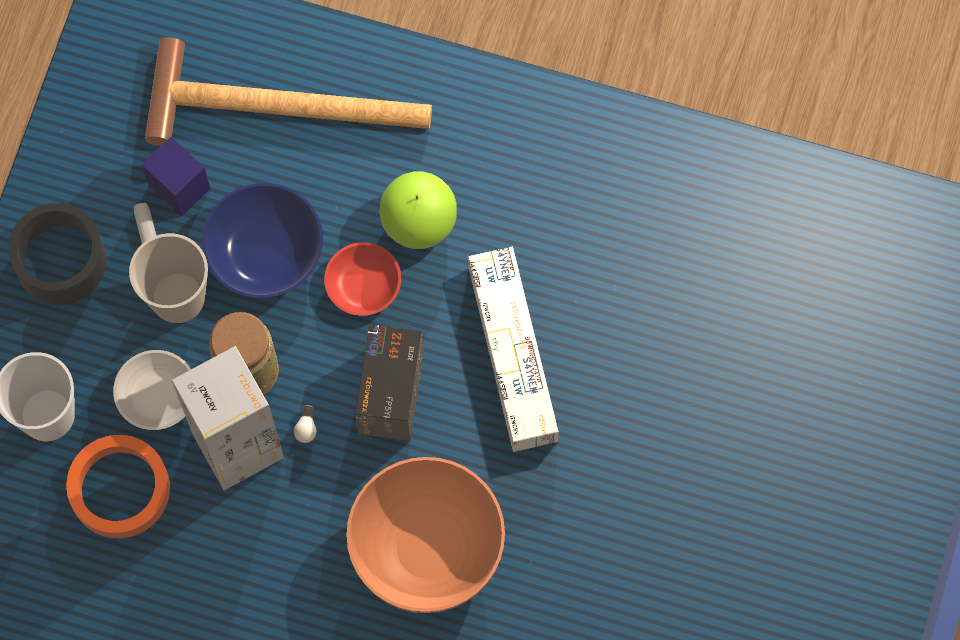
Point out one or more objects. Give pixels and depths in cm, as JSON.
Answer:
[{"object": "block", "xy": [176, 176], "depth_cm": 308.2}, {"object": "box", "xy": [513, 349], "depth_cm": 305.0}]

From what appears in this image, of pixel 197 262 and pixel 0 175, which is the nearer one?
pixel 197 262

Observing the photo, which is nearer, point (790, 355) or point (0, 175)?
point (790, 355)

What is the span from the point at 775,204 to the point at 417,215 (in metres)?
0.373

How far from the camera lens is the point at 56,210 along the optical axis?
309.0cm

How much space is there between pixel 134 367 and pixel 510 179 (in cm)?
43.0

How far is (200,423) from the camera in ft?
9.404

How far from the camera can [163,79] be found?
3.154 meters

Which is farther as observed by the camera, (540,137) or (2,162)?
(2,162)

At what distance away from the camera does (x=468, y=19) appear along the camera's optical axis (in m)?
4.177

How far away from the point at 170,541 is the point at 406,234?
0.386 m

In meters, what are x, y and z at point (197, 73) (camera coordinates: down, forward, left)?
(-0.257, 3.184, 0.294)

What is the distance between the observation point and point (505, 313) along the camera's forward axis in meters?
3.062

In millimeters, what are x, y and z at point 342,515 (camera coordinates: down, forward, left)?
(194, 3043, 137)

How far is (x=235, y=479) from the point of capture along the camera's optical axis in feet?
9.964

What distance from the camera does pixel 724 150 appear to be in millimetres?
3152

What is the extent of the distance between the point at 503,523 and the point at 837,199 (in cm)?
49.8

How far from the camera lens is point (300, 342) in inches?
121.90
